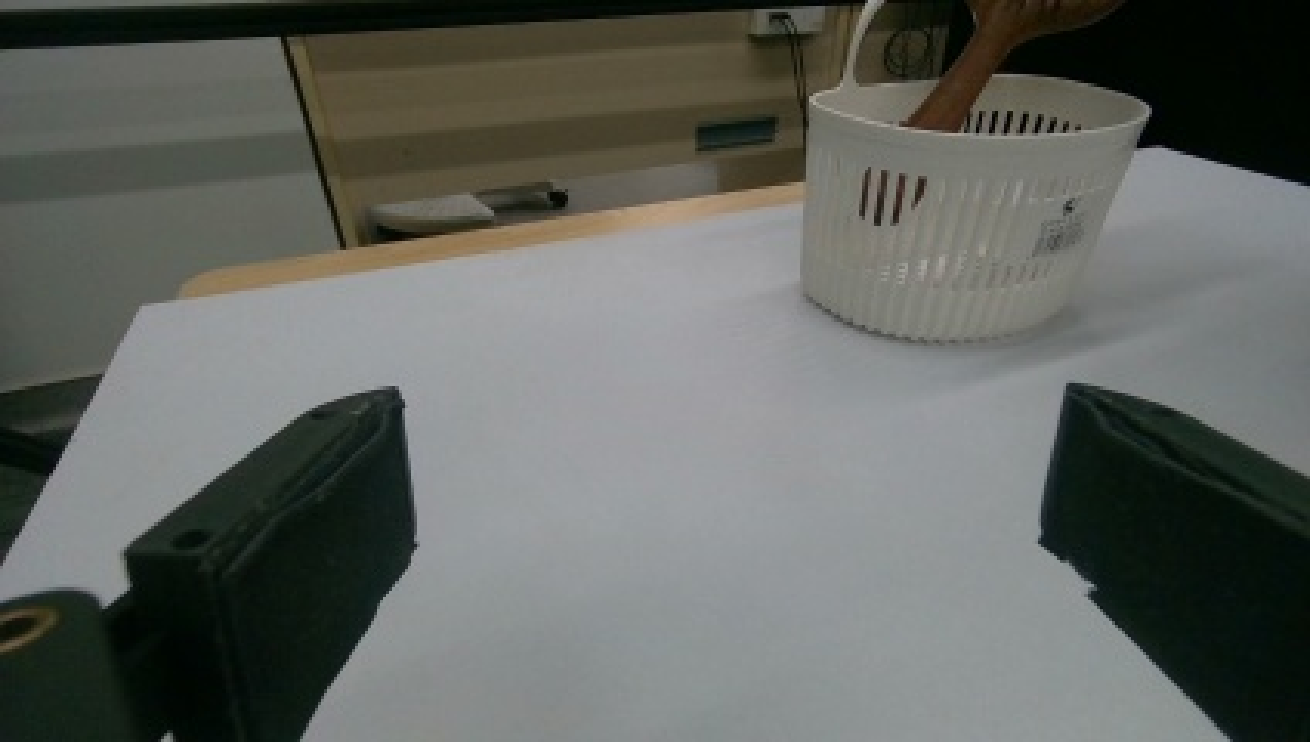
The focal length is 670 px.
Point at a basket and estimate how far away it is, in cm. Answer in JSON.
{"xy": [953, 217], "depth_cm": 28.8}
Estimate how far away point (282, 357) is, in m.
0.325
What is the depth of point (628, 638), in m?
0.194
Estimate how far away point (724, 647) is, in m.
0.191
